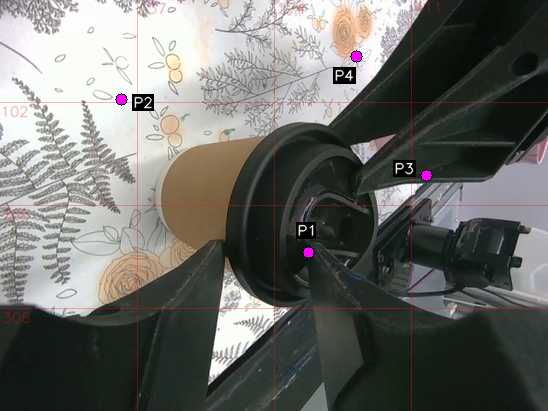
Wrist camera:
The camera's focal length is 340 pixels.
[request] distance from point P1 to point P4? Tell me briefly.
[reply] Best guess: 276 mm.
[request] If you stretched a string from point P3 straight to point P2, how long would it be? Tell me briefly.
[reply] Approximately 166 mm.
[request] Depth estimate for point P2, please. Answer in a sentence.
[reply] That's 180 mm.
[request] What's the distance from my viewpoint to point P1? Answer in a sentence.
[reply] It's about 143 mm away.
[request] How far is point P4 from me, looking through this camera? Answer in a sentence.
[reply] I'd say 343 mm.
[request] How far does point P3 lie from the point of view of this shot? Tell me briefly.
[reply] 170 mm.
